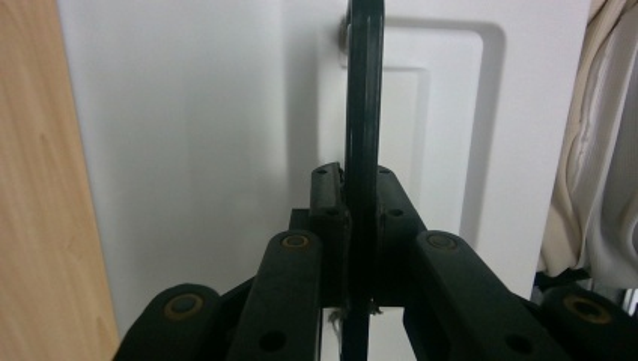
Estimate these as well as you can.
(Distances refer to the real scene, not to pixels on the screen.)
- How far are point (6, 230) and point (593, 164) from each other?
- 0.544m
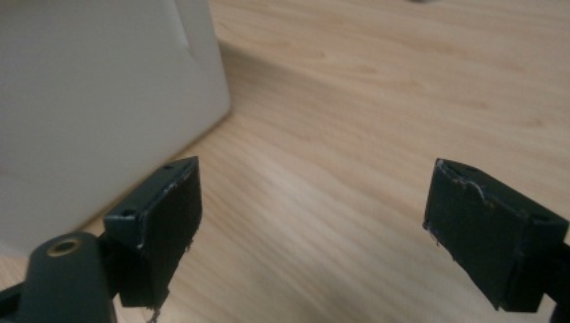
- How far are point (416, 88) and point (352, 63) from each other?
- 0.058m
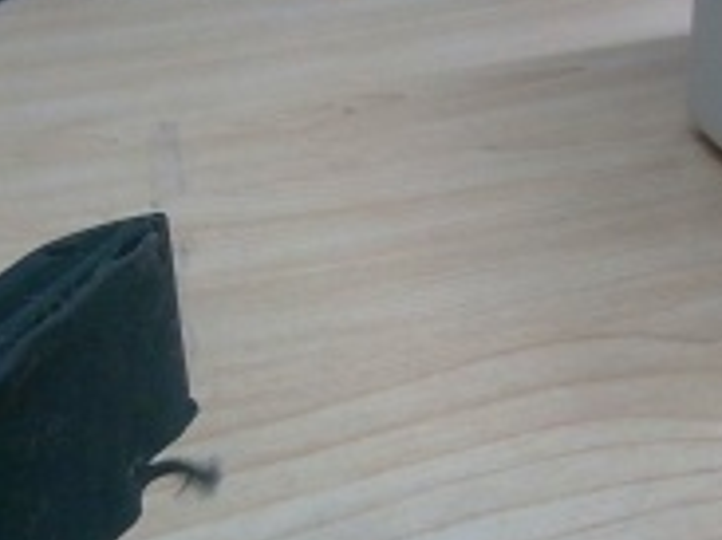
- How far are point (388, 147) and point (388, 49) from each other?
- 0.091m
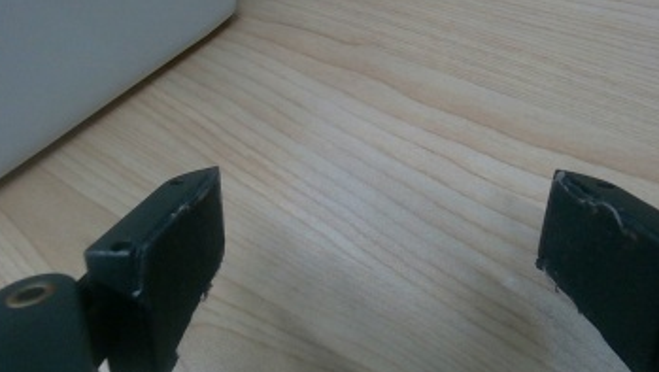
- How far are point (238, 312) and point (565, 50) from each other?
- 0.159m
